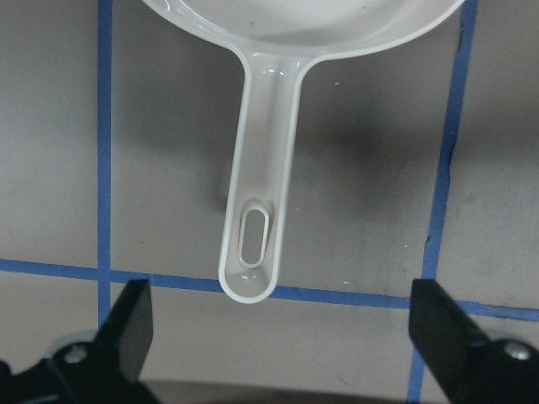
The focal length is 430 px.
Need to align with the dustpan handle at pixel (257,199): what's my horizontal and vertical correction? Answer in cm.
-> Left 0.9 centimeters, up 1.1 centimeters
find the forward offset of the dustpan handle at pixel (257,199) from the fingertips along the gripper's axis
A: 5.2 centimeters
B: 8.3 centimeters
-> B
